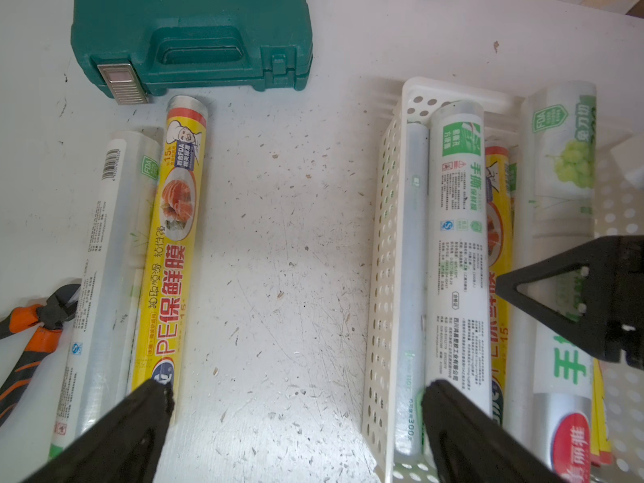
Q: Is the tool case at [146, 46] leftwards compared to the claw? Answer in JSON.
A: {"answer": true}
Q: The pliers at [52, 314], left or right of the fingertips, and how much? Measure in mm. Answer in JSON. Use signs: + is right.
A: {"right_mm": -226}
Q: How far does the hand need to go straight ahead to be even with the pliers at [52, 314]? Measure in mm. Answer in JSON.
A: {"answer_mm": 131}
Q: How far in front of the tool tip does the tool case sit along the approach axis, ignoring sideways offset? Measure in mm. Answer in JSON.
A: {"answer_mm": 263}
